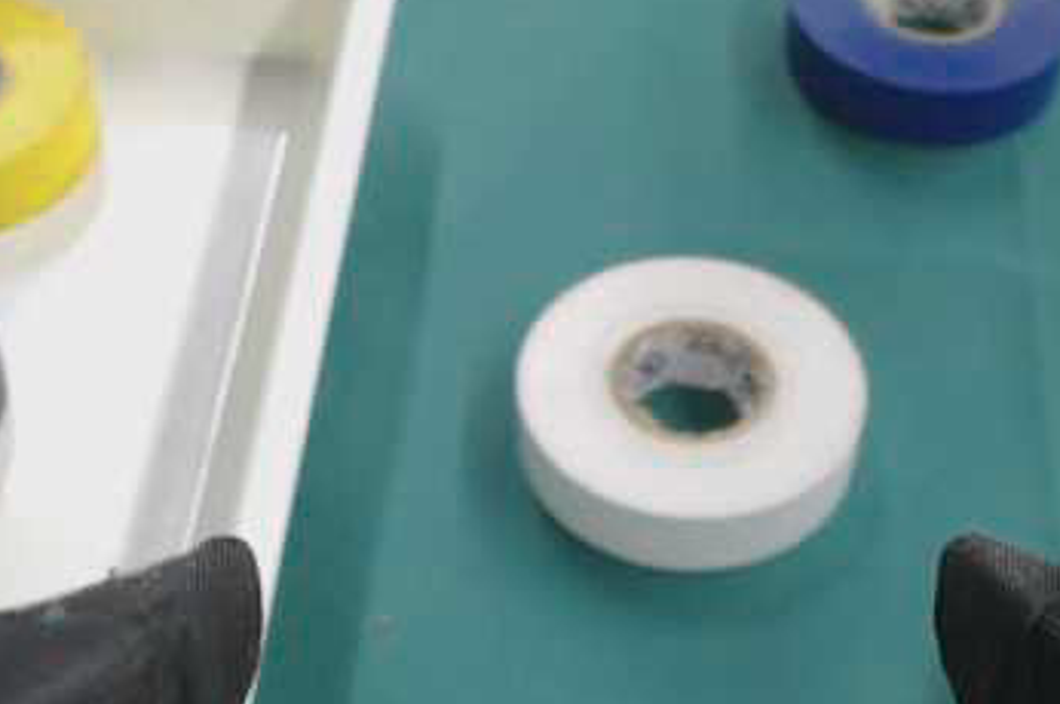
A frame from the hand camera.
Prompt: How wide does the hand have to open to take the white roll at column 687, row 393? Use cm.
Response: 7 centimeters

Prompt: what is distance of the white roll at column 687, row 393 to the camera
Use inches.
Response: 17 inches

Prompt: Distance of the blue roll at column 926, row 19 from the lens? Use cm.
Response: 52 centimeters

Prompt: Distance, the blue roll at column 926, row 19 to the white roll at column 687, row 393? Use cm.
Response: 14 centimeters

